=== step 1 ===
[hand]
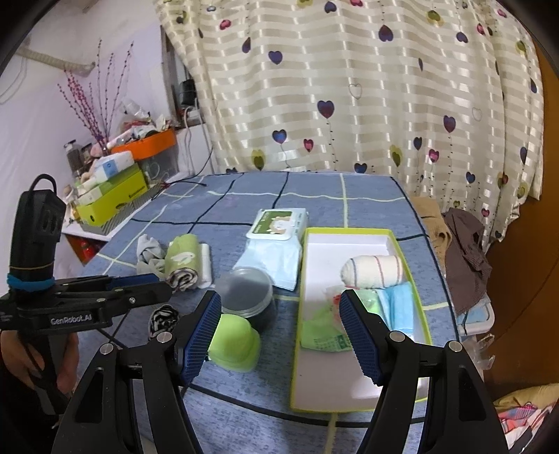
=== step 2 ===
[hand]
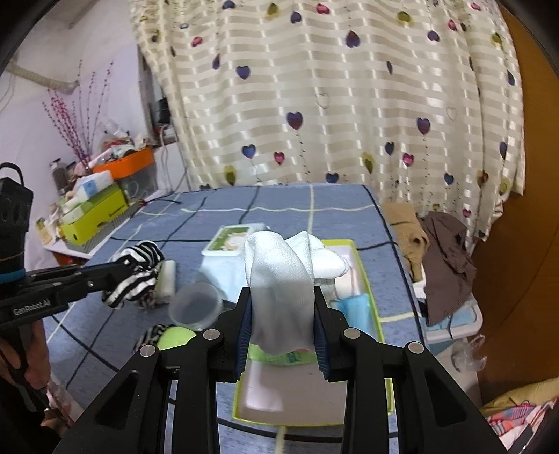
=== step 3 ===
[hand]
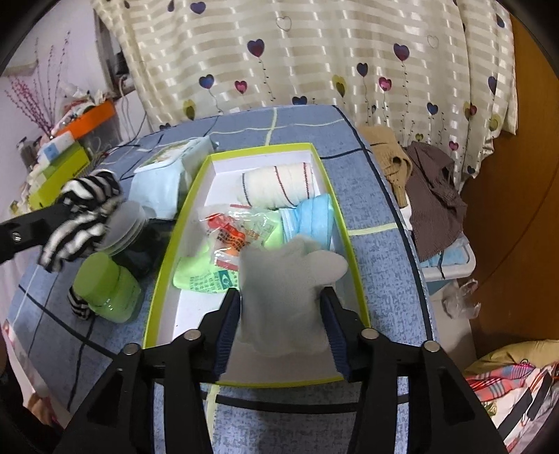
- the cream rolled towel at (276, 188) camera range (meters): 0.202
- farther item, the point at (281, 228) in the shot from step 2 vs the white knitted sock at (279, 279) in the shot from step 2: point at (281, 228) in the shot from step 2
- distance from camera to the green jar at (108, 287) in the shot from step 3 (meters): 0.137
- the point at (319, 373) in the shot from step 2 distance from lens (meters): 0.207
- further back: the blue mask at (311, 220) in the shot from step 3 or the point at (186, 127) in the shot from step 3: point at (186, 127) in the shot from step 3
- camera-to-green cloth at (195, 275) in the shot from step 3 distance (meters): 0.180
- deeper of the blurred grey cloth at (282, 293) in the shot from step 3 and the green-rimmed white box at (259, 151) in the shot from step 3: green-rimmed white box
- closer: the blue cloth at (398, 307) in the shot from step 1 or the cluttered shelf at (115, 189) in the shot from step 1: blue cloth
